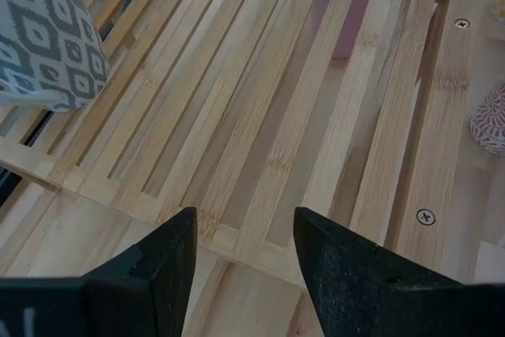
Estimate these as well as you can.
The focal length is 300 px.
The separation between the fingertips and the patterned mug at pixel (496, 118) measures 33.2 centimeters.
